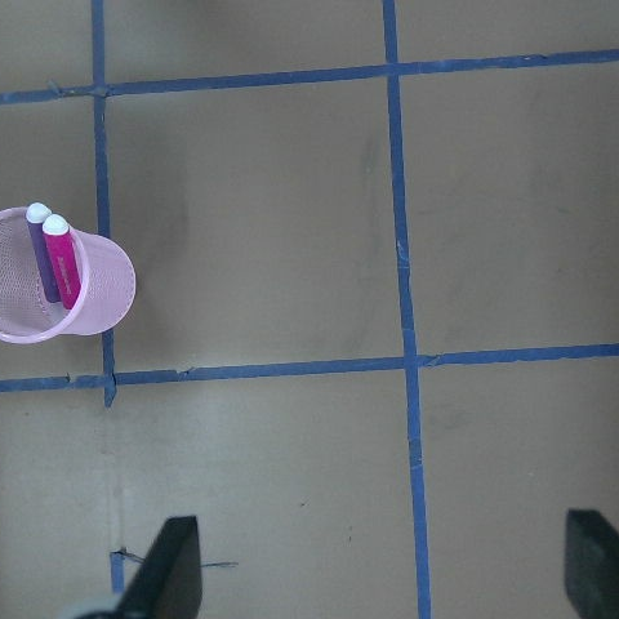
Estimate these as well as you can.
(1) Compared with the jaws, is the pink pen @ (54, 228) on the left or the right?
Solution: left
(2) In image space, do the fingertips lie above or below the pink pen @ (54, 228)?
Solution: Below
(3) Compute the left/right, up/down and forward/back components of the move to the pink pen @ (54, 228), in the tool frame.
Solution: 191 mm left / 84 mm up / 232 mm forward
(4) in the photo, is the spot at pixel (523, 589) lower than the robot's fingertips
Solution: Yes
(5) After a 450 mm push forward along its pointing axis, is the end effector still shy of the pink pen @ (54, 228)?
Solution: No
